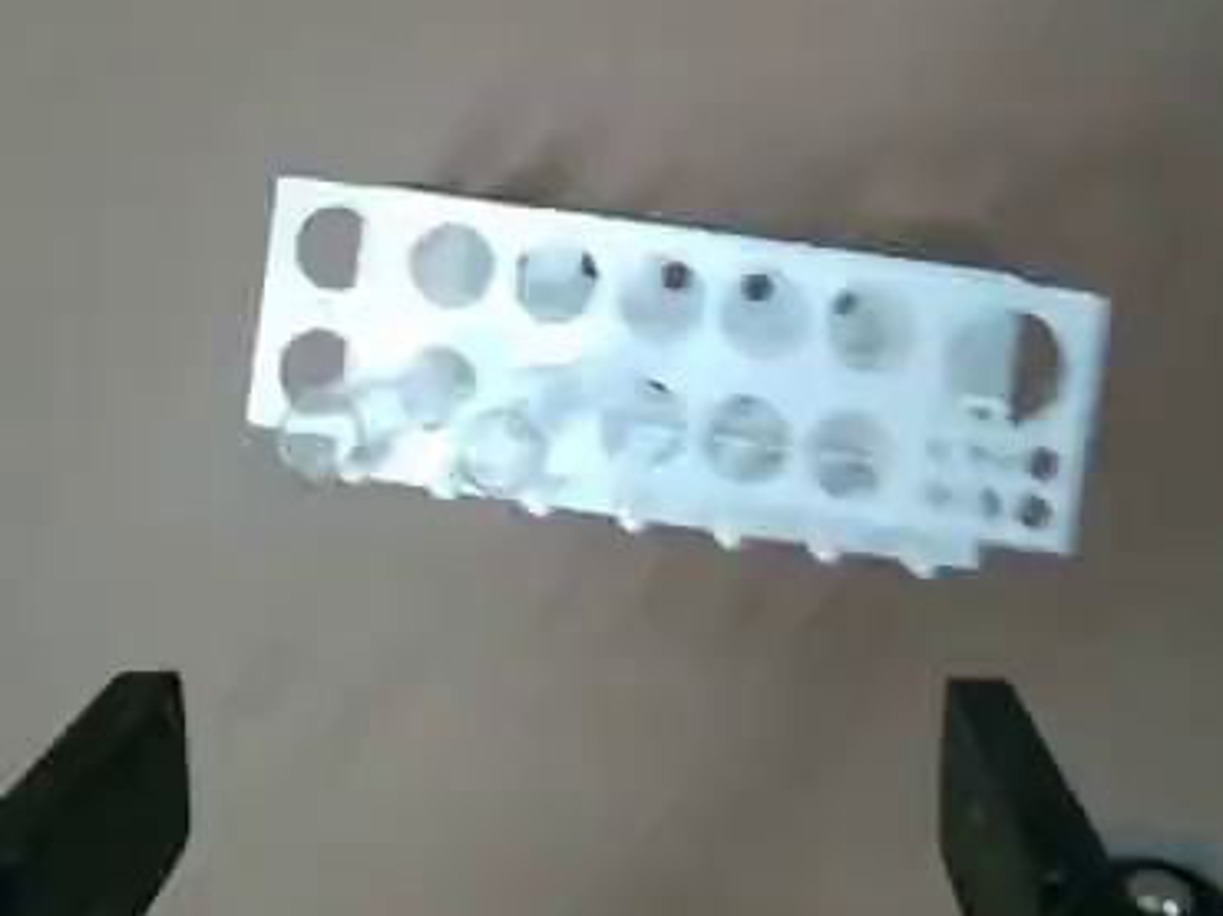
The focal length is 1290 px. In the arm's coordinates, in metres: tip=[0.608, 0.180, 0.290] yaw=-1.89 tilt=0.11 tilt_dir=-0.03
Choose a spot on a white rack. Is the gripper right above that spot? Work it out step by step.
White rack: pixel (685, 378)
Going straight down, the gripper lands at: (644, 452)
Offset right in the picture ≈ 0.011 m
Offset up in the picture ≈ 0.021 m
Picture right, in the arm's axes = (cos(yaw), sin(yaw)) = (cos(-1.89), sin(-1.89)) = (-0.314, -0.949)
Picture up, in the arm's axes = (-sin(yaw), cos(yaw)) = (0.949, -0.314)
Move = offset right × picture right + offset up × picture up = 0.011 × (-0.314, -0.949) + 0.021 × (0.949, -0.314) = (0.016, -0.017) m
Target = tip + move = (0.608, 0.180) + (0.016, -0.017) = (0.624, 0.163) m
Length of the move = √(0.016² + (-0.017)²) = 0.023 m
Lined up (within 0.02 m)? 0.023 ≥ 0.02, so no
